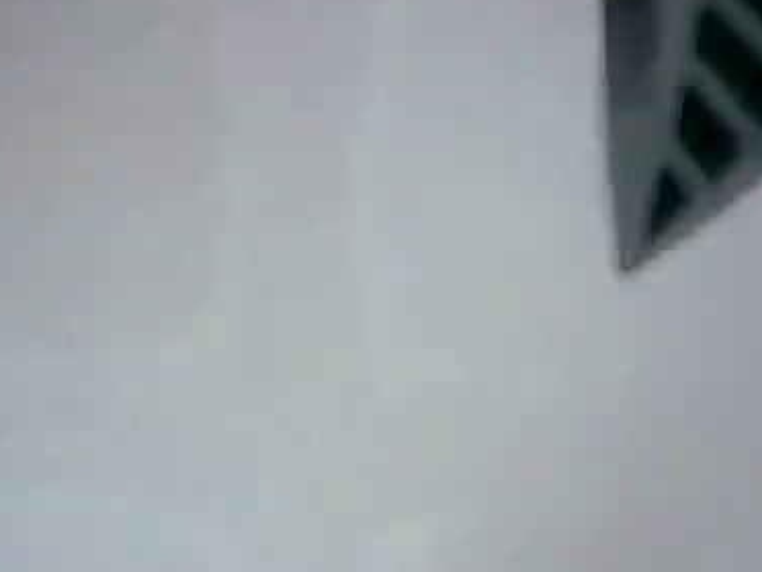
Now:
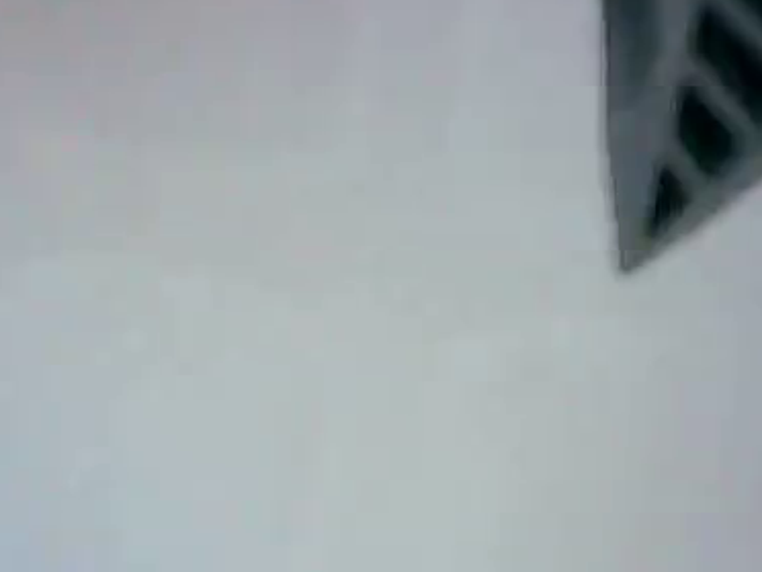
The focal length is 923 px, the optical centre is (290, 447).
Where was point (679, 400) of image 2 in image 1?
[729, 260]
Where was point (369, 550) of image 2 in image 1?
[362, 486]
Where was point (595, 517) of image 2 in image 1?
[633, 418]
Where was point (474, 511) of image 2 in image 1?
[484, 426]
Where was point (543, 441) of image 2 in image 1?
[563, 331]
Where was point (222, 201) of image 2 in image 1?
[133, 72]
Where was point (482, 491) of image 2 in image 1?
[492, 400]
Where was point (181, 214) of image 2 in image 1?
[84, 95]
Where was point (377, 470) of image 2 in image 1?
[362, 389]
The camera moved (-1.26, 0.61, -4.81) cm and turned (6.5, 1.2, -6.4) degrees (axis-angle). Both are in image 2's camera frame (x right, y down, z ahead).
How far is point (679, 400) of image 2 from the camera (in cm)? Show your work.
In image 1: (729, 260)
Lens distortion: small
Corrected for the turn = (729, 260) rotated by (-6.5, -1.2, 6.4) degrees = (712, 416)
Shift in x = 712 − 679 = 33 px
Pixels from centre = 712 − 290 = 422 px
Depth = (focal length × move right − pixels from centre × move ahead) ÷ shift = (923 × (-1.26) − 422 × (-4.81)) ÷ 33 = (-1162.98 − (-2029.82)) ÷ 33 = 866.84 ÷ 33 = 26.3 cm
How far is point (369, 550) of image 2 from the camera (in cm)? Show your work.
In image 1: (362, 486)
Lens distortion: small
Corrected for the turn = (362, 486) rotated by (-6.5, -1.2, 6.4) degrees = (333, 598)
Shift in y = 598 − 550 = 48 px
Pixels from centre = 598 − 447 = 151 px
Depth = (focal length × move down − pixels from centre × move ahead) ÷ shift = (923 × 0.61 − 151 × (-4.81)) ÷ 48 = (563.03 − (-726.31)) ÷ 48 = 1289.34 ÷ 48 = 26.9 cm
